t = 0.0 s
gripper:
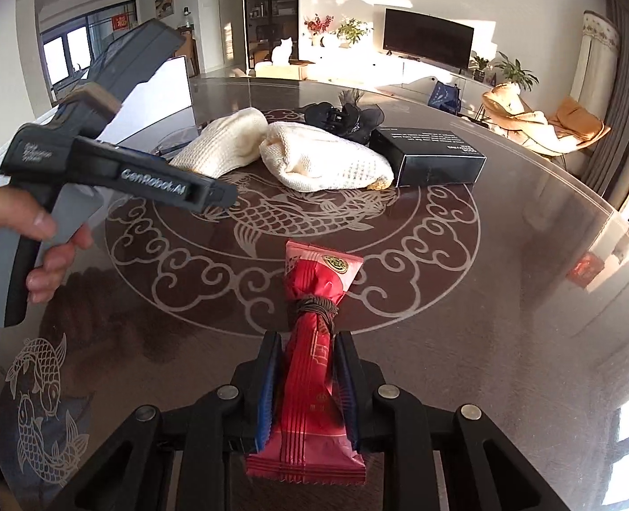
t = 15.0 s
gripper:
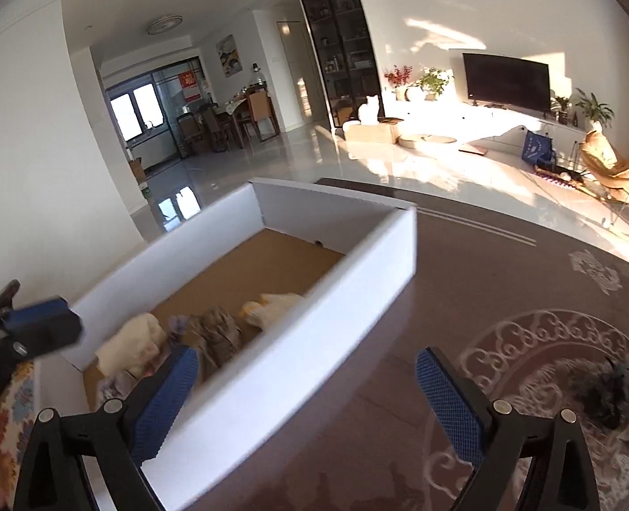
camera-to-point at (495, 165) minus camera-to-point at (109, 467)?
By about 1.809m.
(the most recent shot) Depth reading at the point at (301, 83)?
Its depth is about 4.025m.
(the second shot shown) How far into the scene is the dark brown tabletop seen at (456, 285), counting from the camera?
About 0.322m from the camera.
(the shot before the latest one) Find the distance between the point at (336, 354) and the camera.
Roughly 0.100m from the viewpoint.
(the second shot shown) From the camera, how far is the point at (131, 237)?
Maybe 1.782m.
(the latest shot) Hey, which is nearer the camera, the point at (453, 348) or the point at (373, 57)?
I'd say the point at (453, 348).
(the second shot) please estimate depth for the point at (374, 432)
0.204m or so.
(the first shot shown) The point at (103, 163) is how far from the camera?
Roughly 0.096m from the viewpoint.
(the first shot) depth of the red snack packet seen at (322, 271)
Its depth is about 0.133m.
